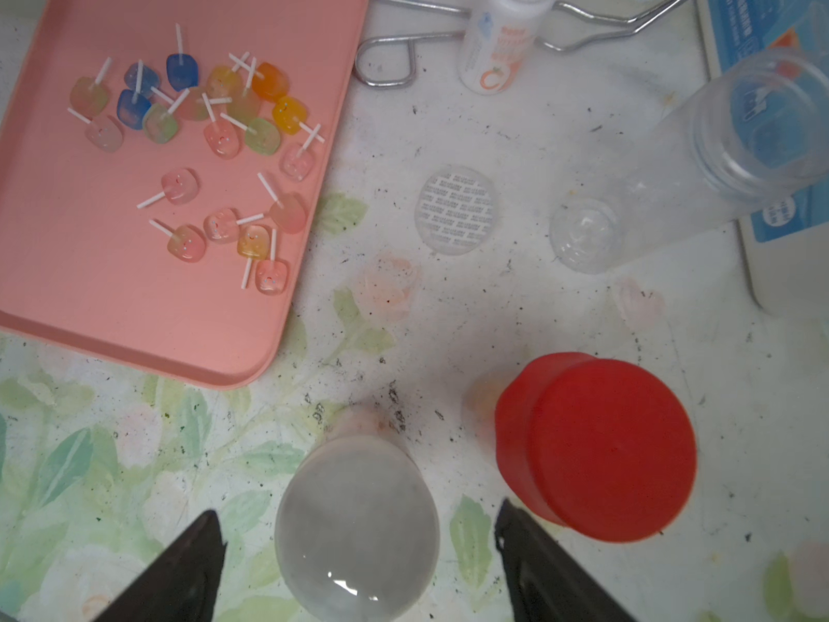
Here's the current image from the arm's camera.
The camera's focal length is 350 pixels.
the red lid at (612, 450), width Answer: The red lid at (612, 450): about 6.3 centimetres.
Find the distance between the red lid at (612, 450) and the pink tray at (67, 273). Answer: About 32.9 centimetres apart.
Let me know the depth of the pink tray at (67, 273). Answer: Depth: 24.1 centimetres.
